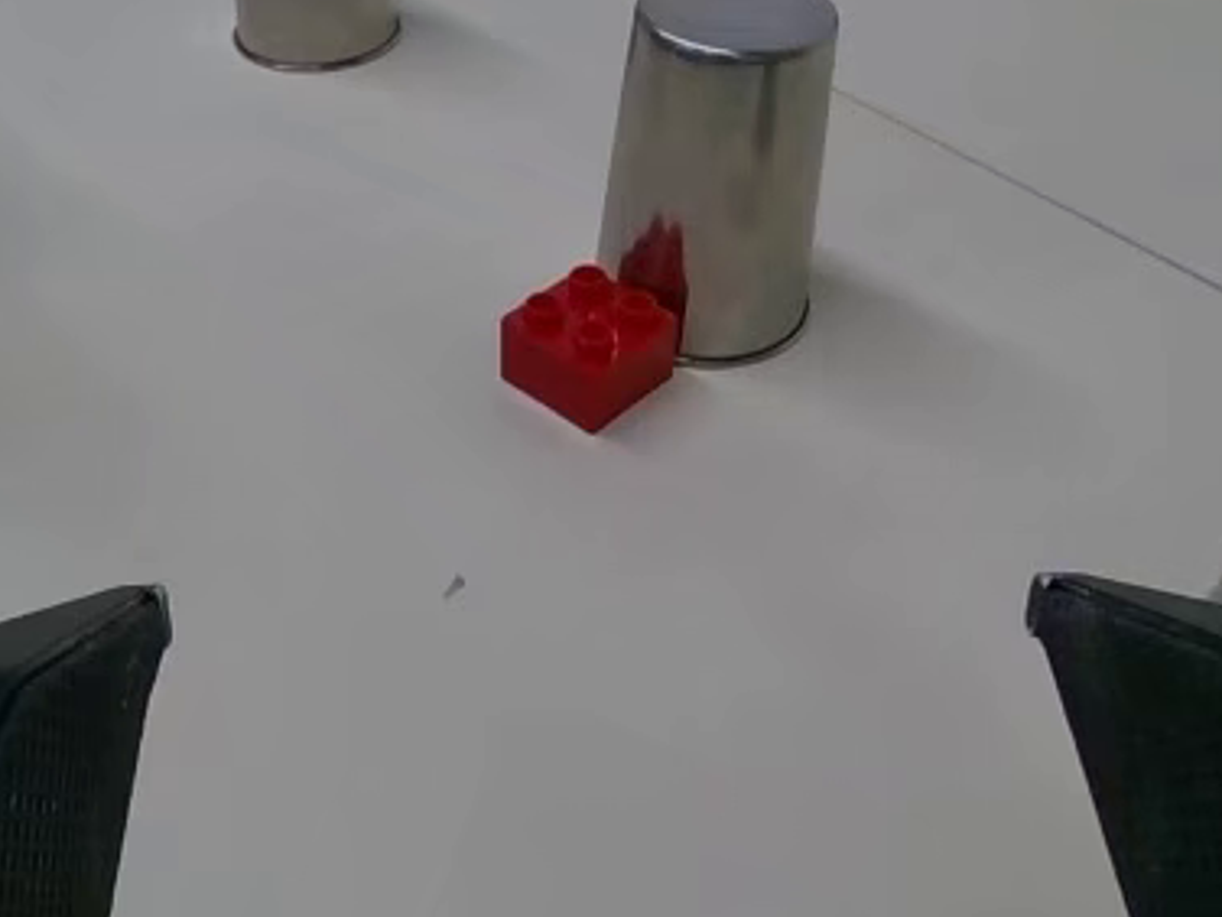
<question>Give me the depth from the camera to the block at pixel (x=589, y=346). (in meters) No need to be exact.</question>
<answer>0.28 meters</answer>
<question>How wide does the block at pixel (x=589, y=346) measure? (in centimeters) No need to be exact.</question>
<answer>4 centimeters</answer>
